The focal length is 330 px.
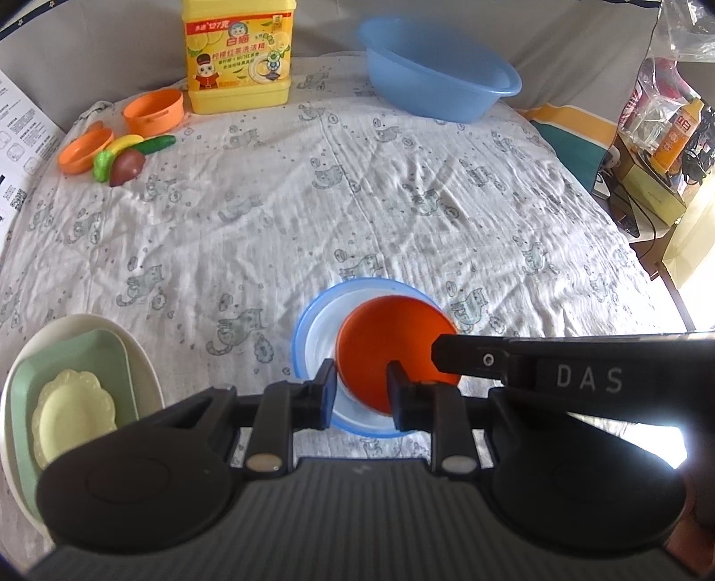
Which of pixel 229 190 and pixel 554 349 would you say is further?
pixel 229 190

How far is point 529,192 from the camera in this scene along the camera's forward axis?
0.388 m

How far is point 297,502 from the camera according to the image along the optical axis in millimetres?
50

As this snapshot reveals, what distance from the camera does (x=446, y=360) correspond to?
0.134m

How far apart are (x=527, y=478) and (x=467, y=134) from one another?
0.494 metres

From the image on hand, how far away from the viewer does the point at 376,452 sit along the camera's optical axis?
19.9cm

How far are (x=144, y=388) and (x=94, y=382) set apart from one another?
0.165ft

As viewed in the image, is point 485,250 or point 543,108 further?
point 543,108

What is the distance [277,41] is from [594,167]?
22.75 inches

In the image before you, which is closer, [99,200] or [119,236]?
[119,236]

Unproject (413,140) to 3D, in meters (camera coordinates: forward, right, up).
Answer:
(0.410, 0.071, 0.196)

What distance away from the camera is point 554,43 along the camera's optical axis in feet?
1.509

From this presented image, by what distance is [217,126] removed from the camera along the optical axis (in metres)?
0.372

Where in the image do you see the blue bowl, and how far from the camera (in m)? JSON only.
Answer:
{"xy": [313, 330], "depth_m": 0.199}

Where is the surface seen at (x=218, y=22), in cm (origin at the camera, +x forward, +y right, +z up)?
(28.4, -17.5, 32.7)

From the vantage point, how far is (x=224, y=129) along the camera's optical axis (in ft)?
1.210

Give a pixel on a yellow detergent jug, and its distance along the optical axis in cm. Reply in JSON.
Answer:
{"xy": [239, 49], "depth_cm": 32.5}

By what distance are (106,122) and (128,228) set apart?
284mm

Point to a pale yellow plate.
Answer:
[71, 406]

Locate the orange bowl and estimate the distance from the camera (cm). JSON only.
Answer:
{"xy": [389, 344], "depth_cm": 15.7}

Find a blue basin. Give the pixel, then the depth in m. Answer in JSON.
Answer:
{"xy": [438, 80], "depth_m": 0.361}

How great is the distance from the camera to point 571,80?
489 mm
